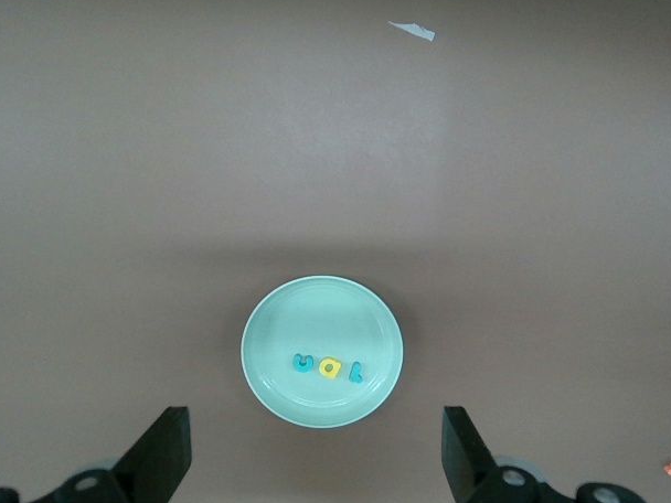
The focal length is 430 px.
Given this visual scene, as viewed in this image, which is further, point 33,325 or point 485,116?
point 33,325

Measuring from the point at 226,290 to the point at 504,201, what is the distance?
0.36 m

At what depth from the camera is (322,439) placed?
571 mm

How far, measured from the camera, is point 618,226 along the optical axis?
0.53 meters

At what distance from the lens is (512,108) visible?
0.50 metres

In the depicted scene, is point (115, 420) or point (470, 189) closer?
point (470, 189)

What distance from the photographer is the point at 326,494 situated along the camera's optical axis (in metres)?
0.58

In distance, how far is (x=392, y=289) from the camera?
53.8cm

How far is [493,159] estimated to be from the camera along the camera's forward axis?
1.678ft

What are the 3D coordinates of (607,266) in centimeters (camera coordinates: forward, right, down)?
(53.4, 34.7, 1.9)

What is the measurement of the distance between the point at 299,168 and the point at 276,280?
14.1 cm

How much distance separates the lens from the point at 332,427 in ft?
1.76

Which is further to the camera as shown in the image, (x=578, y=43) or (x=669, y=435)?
(x=669, y=435)

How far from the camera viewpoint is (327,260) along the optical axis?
1.744 ft

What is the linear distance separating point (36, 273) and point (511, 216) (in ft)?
1.94

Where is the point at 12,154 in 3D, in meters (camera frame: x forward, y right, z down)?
(0.508, -0.380, -0.114)

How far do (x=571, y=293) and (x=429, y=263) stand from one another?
7.44 inches

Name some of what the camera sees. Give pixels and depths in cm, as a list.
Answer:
- green plate (276, 314): 53.4 cm
